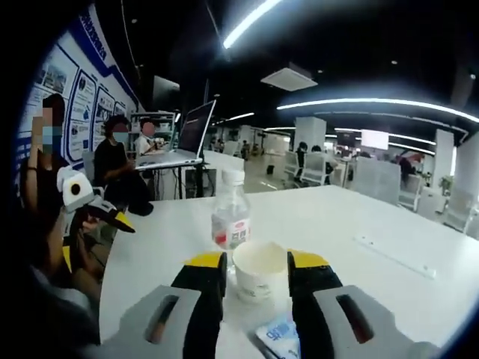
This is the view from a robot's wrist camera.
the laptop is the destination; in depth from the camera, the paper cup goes farther
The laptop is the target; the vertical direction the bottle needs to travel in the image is up.
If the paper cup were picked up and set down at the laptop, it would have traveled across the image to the left.
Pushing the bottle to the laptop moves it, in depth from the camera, farther
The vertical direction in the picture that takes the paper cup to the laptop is up.
